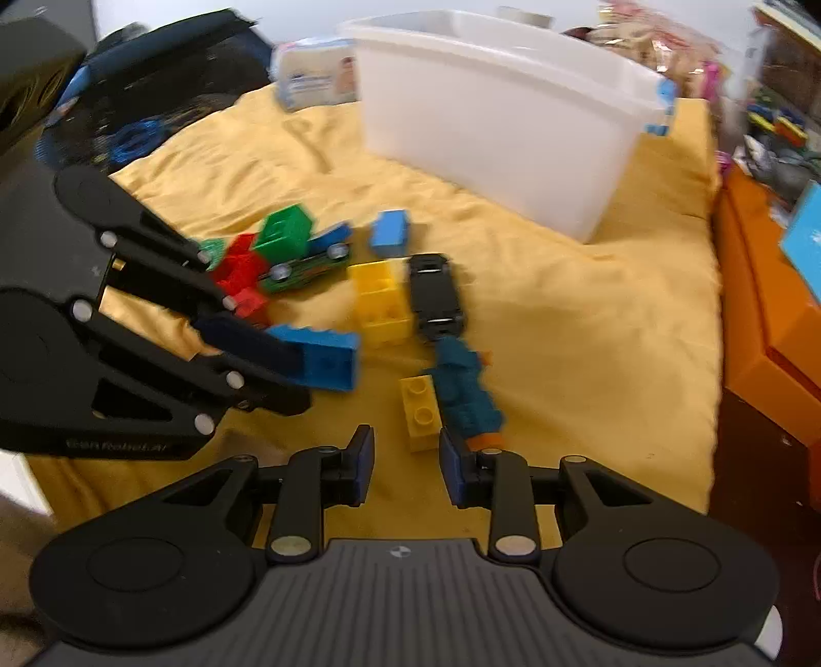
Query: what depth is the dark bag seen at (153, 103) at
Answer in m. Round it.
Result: 0.72 meters
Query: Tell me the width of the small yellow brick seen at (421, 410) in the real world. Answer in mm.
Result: 16 millimeters
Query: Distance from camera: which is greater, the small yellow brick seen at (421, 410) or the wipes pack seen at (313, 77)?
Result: the wipes pack
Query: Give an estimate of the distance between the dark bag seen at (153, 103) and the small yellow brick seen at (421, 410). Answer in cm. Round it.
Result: 112 centimeters
